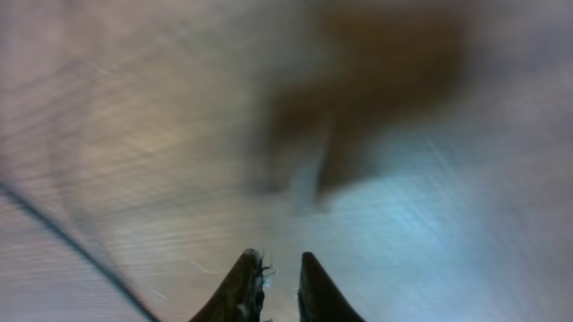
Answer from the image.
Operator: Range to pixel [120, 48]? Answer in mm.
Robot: 103 mm
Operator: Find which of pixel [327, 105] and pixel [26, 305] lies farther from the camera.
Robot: Pixel [26, 305]
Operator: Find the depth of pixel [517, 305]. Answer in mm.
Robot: 109 mm
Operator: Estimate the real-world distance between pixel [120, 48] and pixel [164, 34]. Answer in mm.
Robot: 20 mm
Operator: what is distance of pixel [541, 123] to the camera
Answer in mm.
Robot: 81 mm
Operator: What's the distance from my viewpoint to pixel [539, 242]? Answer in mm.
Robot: 96 mm
